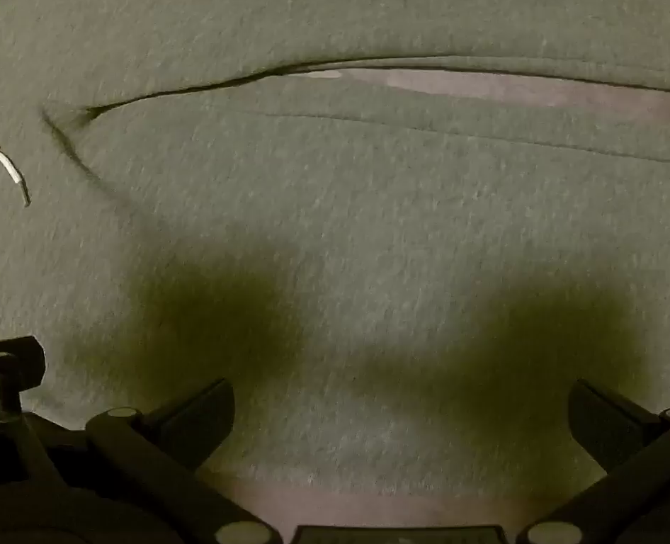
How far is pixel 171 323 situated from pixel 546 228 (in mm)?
212

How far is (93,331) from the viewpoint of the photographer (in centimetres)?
29.1

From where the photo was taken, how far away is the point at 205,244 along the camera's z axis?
0.954 ft

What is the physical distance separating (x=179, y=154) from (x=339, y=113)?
10.2cm

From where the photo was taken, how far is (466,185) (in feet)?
0.91

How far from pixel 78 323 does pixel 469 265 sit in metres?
0.23

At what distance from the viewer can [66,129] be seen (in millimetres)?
343

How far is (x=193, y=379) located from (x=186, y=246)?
75 millimetres

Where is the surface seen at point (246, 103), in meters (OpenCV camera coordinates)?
(-0.055, -0.101, 0.304)

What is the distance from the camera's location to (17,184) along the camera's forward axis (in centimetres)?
33.5

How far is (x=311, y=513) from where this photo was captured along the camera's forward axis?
0.807ft

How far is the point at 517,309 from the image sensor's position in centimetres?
25.5

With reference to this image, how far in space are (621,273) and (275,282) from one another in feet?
0.61

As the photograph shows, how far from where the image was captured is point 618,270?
0.25 m

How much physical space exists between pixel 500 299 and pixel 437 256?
0.130 feet

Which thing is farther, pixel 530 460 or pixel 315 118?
pixel 315 118

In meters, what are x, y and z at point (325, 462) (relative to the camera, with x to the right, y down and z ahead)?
(-0.006, 0.095, 0.251)

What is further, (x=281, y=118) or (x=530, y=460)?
(x=281, y=118)

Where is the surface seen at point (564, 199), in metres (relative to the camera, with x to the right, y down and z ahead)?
(0.125, -0.040, 0.268)

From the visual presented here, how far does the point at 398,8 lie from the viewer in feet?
0.91
